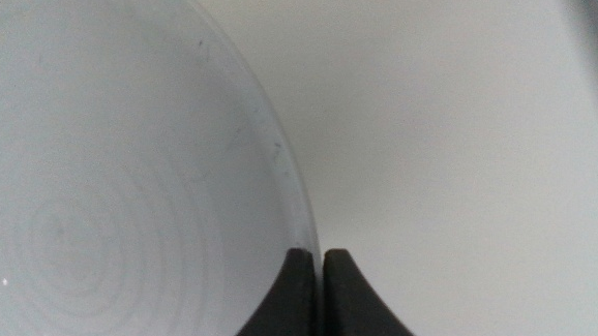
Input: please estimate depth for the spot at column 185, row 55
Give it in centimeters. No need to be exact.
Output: 13 cm
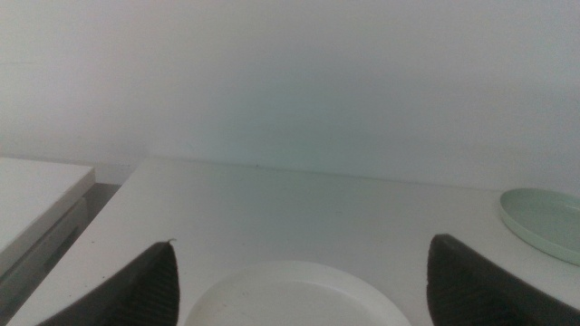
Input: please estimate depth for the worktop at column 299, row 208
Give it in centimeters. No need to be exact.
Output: 55 cm
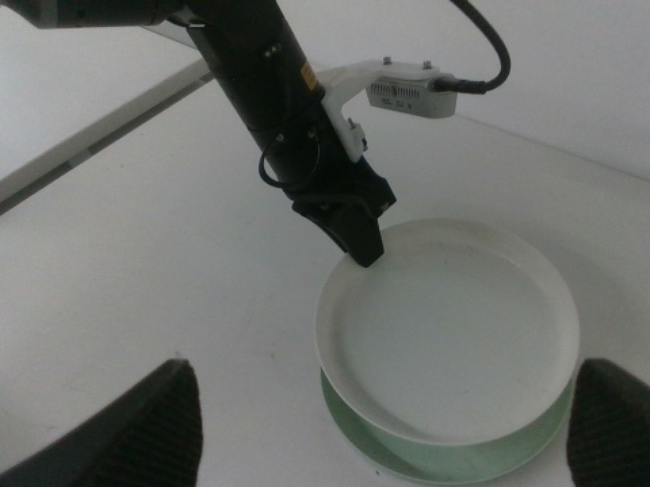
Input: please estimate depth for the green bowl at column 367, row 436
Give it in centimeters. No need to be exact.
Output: 44 cm
